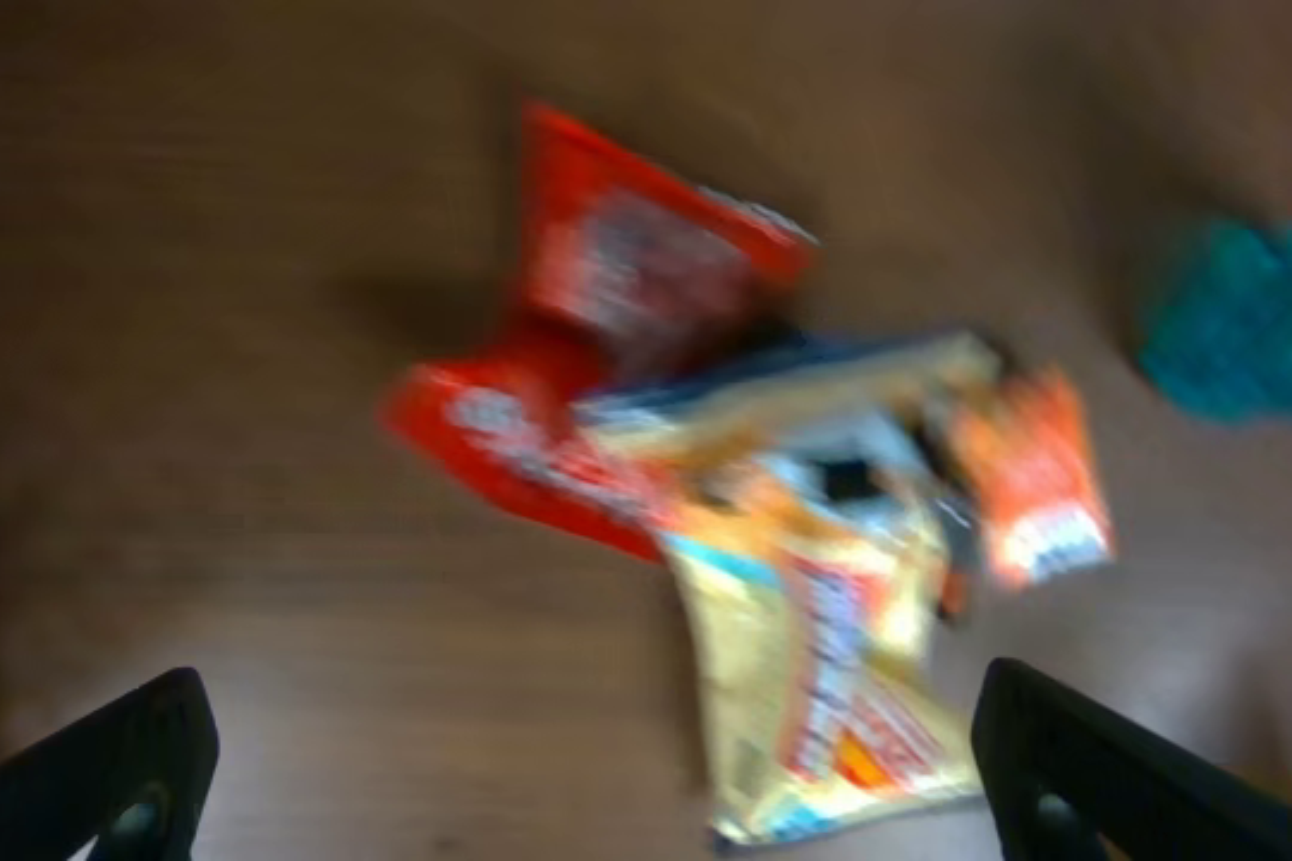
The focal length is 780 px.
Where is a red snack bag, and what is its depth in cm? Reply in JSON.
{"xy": [659, 261], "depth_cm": 29.7}
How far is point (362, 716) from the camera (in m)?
0.356
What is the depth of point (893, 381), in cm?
26.1
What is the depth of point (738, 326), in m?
0.304
